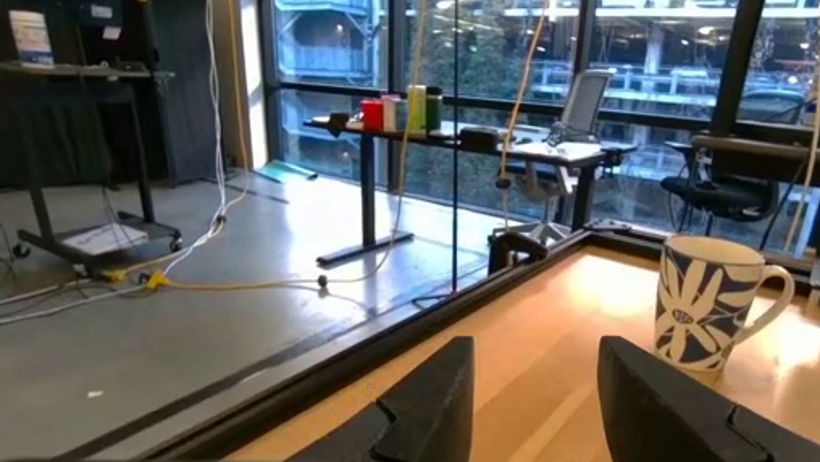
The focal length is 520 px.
What width must the gripper clear to close on the mug?
Approximately 112 mm.
How much distance separates the camera from the mug?
Approximately 438 mm.
